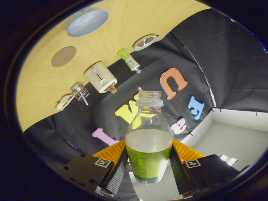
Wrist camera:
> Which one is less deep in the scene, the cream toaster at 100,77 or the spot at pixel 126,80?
cream toaster at 100,77
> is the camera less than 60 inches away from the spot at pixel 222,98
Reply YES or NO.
YES
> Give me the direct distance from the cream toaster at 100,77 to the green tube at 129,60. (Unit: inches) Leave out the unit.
7.8
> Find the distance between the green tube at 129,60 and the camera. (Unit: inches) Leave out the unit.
18.9
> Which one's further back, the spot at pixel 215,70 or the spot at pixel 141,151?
spot at pixel 215,70
